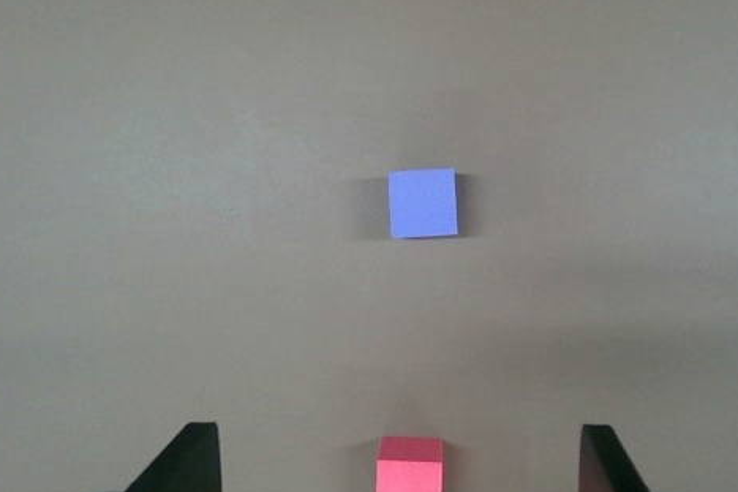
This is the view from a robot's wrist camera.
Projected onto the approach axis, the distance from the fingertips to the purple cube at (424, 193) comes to 40 cm.
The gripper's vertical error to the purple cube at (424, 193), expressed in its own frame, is 6 cm up.
